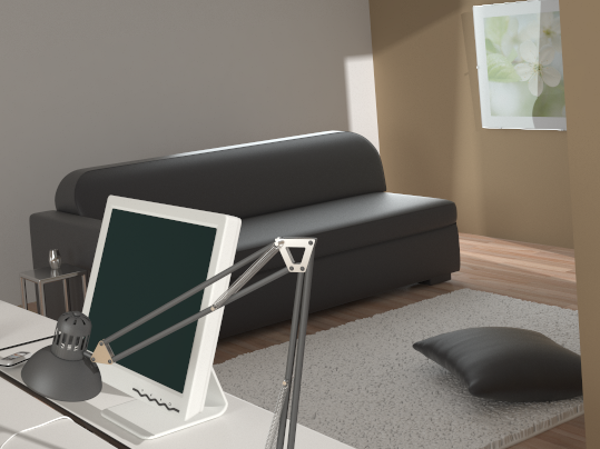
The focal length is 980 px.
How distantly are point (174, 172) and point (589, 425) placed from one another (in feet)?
9.52

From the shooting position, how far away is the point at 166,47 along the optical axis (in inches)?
245

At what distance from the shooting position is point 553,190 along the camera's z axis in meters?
6.39

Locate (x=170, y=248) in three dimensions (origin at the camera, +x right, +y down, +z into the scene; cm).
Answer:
(-26, 5, 196)

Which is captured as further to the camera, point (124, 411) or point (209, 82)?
point (209, 82)

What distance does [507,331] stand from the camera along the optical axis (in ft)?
13.4

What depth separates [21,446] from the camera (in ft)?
6.36

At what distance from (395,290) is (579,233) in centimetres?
286

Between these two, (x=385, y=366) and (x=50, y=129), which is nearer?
(x=385, y=366)

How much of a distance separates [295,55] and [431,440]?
154 inches

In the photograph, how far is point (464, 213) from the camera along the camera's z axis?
699cm

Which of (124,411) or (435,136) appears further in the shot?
(435,136)

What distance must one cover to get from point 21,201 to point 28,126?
0.45 m

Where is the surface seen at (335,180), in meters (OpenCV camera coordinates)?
(0.21, -0.26, 5.87)

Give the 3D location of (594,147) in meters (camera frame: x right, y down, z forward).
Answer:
(0.78, -0.21, 2.71)

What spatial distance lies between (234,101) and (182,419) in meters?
4.94

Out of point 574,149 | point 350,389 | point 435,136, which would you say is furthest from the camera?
point 435,136

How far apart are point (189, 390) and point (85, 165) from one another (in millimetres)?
4322

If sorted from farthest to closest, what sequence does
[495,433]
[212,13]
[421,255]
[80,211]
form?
[212,13], [421,255], [80,211], [495,433]

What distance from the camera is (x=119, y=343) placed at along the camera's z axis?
2.04m

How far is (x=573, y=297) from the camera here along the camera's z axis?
531cm

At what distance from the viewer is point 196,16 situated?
635 cm

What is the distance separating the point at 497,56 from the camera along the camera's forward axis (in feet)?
21.2
